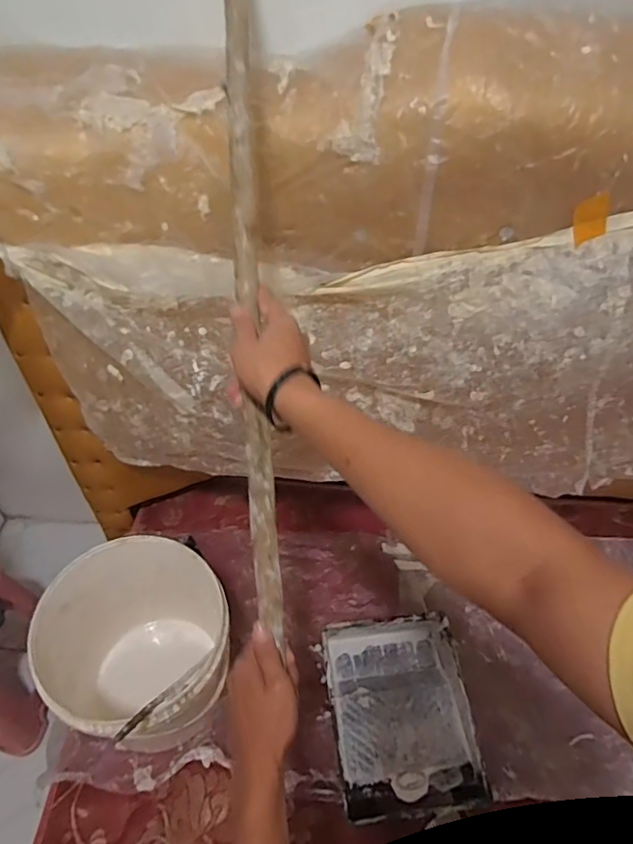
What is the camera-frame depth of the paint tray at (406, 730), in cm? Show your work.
Opposite edges: (391, 618), (419, 814)
Actual size parallel to the image plane ~ 40.3 cm
Size in pixels = sqrt((419 - 391)**2 + (814 - 618)**2) = 198 px
Focal length ~ 550 px
Depth = focal length * actual size / size in pixels = 550 * 40.3 / 198 = 111.9 cm
